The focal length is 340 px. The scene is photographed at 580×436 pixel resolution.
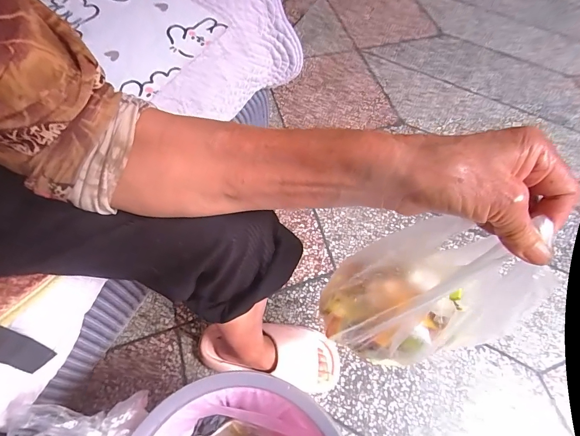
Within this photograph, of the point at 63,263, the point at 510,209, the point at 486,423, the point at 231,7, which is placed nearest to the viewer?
the point at 510,209

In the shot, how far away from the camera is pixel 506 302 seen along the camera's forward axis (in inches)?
11.34

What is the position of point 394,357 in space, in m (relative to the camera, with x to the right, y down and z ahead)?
(0.124, 0.166, 0.405)

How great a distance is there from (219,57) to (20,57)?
15.51 inches

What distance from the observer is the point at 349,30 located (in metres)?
1.28

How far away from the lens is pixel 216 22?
0.52m

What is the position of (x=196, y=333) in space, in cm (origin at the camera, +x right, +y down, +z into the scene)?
(-19.4, 23.7, 70.0)

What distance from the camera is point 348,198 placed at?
0.742 ft

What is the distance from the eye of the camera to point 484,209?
0.19 meters

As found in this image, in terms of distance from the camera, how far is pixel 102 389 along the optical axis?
0.64m

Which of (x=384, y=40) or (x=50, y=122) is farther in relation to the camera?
(x=384, y=40)

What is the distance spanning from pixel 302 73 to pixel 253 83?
557mm

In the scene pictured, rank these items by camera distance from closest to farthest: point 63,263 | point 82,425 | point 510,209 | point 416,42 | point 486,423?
point 510,209 → point 63,263 → point 82,425 → point 486,423 → point 416,42

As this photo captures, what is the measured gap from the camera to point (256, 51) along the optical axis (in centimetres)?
60.2

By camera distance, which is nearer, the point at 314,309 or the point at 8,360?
the point at 8,360

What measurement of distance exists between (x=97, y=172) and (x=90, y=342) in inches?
17.30

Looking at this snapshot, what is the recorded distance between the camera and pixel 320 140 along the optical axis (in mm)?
208

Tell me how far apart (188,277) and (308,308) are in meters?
0.47

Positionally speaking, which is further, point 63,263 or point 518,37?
point 518,37

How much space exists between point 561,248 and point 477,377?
0.41 metres

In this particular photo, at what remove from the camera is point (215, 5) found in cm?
53.6

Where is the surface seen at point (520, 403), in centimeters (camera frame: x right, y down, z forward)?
(45.3, 36.3, 66.6)

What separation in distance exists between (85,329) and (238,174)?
0.46 meters
